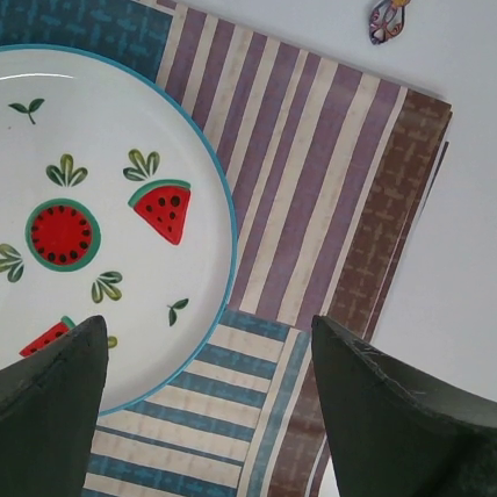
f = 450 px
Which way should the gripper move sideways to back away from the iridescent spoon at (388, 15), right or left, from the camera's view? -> Left
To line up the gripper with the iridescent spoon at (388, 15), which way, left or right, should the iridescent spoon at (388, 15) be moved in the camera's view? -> Left
